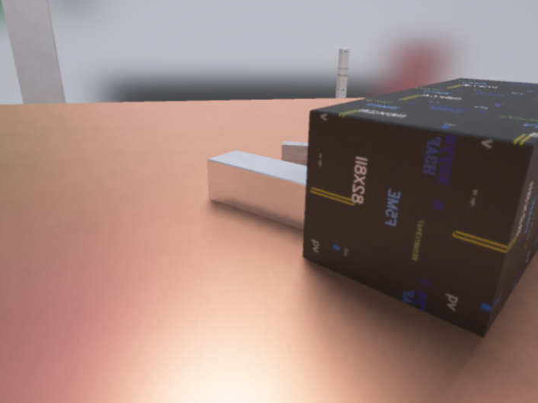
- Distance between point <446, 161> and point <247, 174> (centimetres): 13cm
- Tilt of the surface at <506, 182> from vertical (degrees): 0 degrees
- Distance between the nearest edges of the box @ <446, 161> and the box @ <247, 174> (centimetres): 1cm
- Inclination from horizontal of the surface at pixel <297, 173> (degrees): 0 degrees
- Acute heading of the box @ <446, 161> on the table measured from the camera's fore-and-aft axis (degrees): 42 degrees
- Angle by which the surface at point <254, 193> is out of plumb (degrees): 0 degrees
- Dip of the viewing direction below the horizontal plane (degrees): 23 degrees
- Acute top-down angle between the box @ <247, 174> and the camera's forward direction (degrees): 53 degrees
